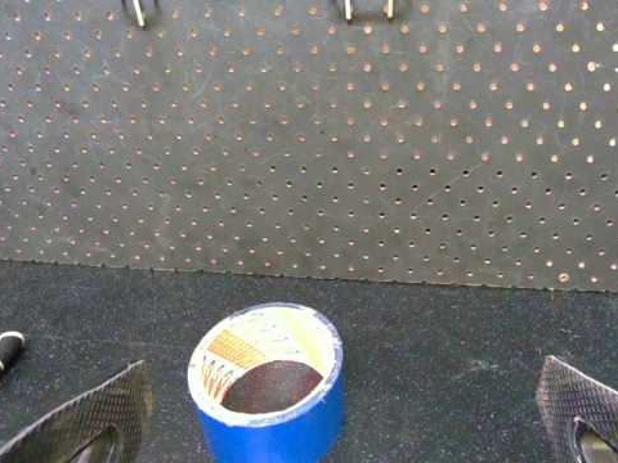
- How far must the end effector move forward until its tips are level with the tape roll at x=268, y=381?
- Approx. 13.1 cm.
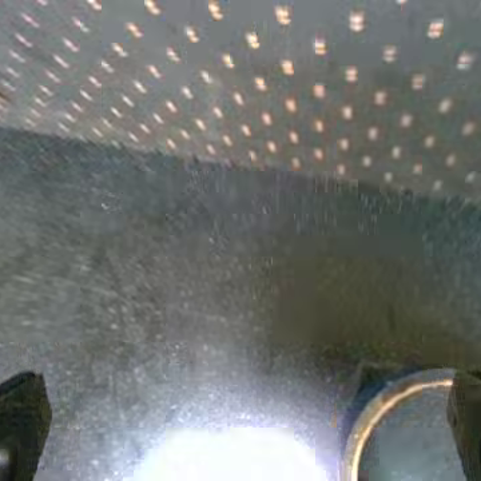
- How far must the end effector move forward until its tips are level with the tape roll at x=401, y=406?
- Approx. 8.4 cm.
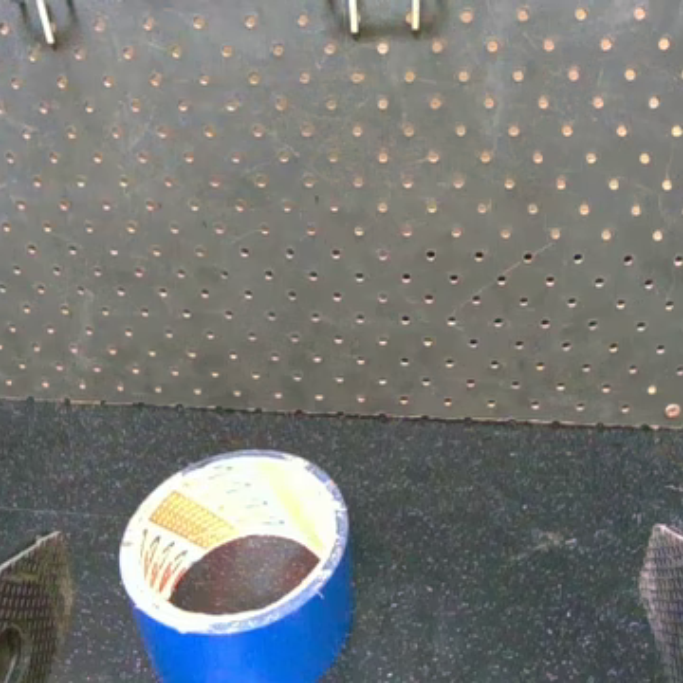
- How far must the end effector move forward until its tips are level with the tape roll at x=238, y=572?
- Approx. 12.7 cm.
